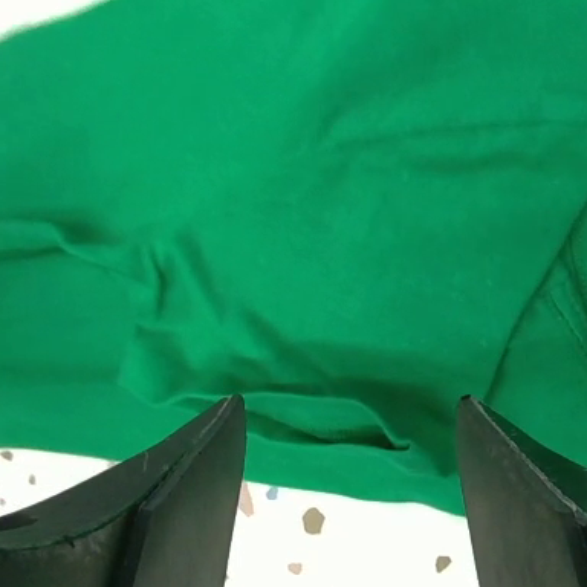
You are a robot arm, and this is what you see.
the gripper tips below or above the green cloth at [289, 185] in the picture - below
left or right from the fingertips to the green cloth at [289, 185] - left
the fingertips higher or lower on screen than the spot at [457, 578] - higher
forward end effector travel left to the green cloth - 12 cm
